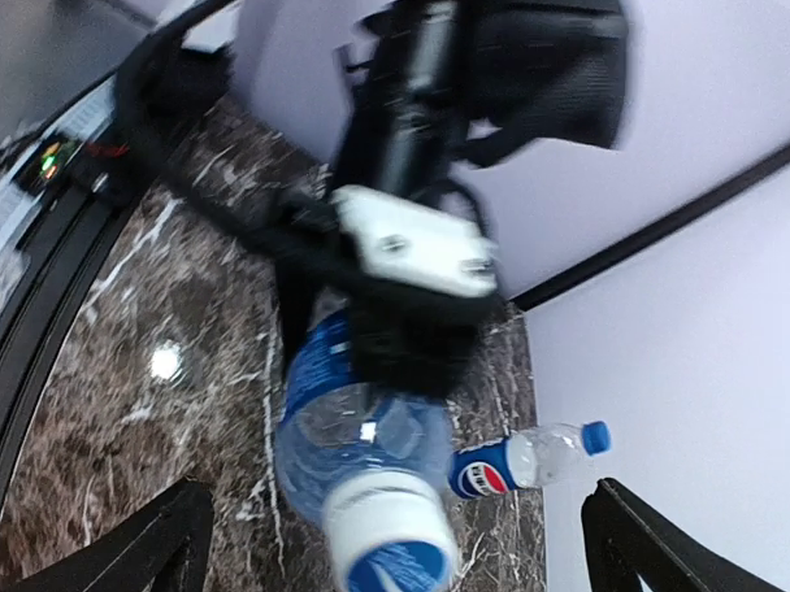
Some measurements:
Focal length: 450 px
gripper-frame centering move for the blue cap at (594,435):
right: 0.175 m, then down: 0.190 m
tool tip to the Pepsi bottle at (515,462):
0.340 m
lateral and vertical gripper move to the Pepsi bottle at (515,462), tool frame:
right: 0.110 m, then down: 0.236 m
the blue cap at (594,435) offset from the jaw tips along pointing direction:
0.203 m
